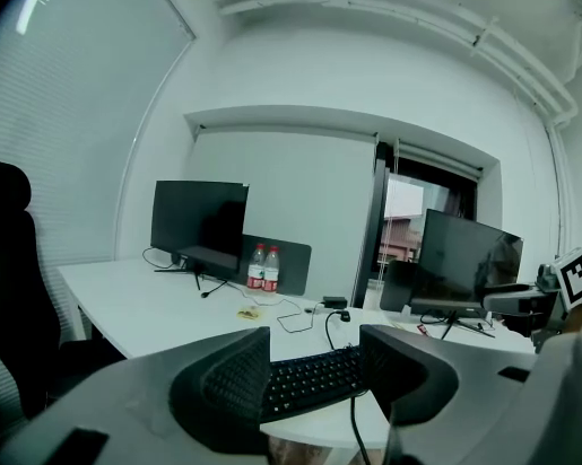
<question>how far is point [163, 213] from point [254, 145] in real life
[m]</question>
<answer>Around 0.669 m.</answer>
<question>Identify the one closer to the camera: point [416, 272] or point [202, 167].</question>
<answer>The nearer one is point [416, 272].</answer>
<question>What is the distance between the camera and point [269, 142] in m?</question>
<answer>Depth: 1.017 m.</answer>
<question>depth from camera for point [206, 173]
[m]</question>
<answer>Roughly 1.091 m from the viewpoint.</answer>
